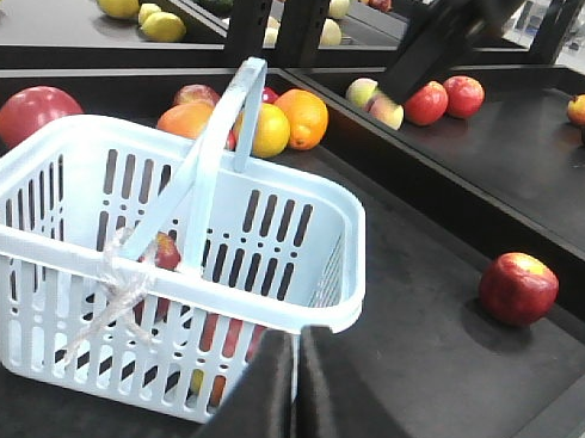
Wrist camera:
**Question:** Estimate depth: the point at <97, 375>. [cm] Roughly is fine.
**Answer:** ~43 centimeters.

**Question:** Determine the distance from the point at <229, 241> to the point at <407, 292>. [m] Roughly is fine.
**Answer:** ~0.24 meters.

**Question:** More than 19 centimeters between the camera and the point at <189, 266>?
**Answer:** Yes.

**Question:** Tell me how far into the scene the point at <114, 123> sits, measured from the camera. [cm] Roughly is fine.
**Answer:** ~52 centimeters.

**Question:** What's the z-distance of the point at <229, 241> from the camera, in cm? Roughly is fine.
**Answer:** ~56 centimeters.

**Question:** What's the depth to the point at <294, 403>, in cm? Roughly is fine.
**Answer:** ~10 centimeters.

